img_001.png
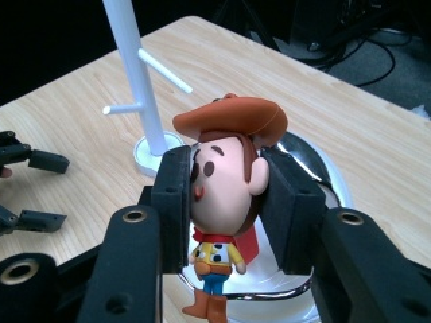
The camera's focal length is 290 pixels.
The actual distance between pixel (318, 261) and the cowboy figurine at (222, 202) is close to 3.2 cm.
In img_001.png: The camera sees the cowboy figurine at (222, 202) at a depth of 9.1 cm.
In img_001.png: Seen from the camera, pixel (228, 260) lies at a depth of 9.0 cm.
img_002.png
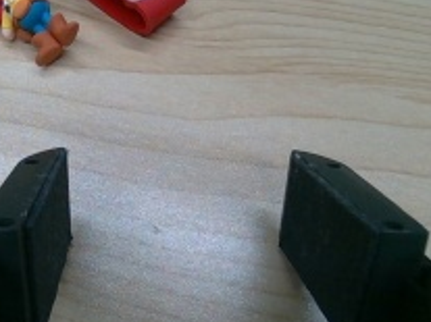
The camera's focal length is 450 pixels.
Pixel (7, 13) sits 12.6 cm from the camera.
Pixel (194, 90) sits 13.4 cm from the camera.
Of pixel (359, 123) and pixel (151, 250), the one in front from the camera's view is pixel (151, 250).
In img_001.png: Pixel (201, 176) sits 9.5 cm from the camera.
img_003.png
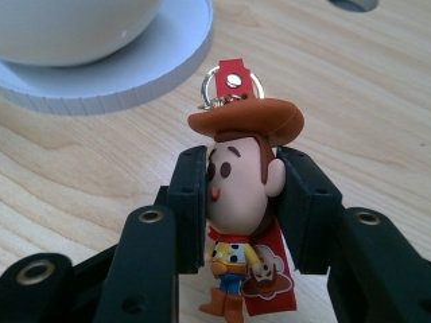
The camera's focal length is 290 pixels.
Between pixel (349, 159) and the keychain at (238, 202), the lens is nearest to the keychain at (238, 202).
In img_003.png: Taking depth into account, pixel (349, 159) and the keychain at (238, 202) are 10.8 cm apart.
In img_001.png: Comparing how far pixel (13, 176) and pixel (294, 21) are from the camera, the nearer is pixel (13, 176).
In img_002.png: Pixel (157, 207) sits 11.4 cm from the camera.
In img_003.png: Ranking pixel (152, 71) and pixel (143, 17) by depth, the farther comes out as pixel (152, 71).
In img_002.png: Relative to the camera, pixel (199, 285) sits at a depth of 10.6 cm.
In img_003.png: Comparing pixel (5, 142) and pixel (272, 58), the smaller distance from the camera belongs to pixel (5, 142).
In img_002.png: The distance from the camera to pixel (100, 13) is 14.3 cm.
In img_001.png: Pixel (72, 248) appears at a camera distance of 27.9 cm.
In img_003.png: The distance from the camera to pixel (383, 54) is 21.8 cm.
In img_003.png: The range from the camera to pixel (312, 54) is 21.3 cm.
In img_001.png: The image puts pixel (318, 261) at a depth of 7.3 cm.
